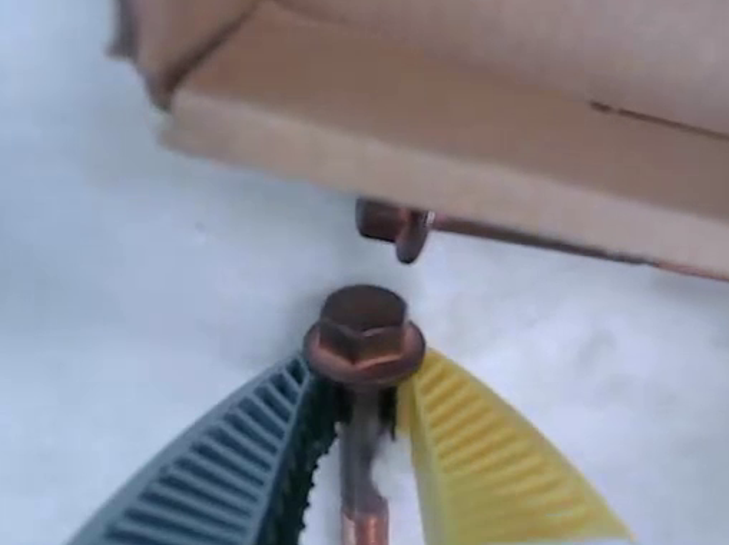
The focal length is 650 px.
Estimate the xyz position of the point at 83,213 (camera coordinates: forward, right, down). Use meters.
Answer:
(0.105, -0.045, -0.009)

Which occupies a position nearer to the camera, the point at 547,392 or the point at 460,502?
the point at 460,502

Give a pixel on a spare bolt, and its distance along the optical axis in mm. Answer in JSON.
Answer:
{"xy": [400, 226], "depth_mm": 98}

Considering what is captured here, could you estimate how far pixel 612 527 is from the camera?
8.4 cm

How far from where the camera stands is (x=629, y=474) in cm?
13.9

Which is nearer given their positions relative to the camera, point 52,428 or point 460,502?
point 460,502

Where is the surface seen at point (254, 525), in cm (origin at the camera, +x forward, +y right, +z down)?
(8.5, -1.4, 3.2)

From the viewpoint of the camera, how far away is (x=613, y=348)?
0.396 ft

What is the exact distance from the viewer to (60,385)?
0.416ft

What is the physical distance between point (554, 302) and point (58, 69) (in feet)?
0.288

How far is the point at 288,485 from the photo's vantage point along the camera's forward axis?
9.4cm

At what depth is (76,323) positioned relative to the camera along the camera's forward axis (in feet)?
0.386

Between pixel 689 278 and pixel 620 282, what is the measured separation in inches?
0.47

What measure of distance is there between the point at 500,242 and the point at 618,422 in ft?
0.164

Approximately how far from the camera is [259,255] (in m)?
0.110

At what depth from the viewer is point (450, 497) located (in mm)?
91

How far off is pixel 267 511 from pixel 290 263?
4.0 cm
